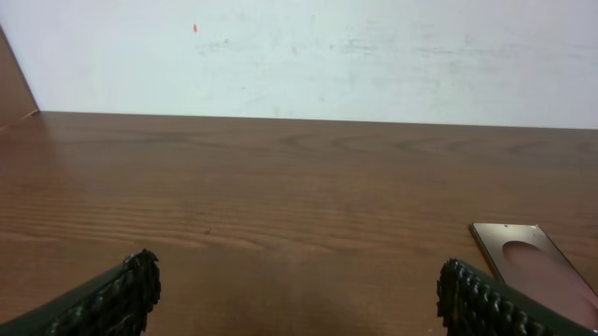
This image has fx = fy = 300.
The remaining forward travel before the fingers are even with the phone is 160 mm.
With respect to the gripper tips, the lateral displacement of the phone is 229 mm to the right.
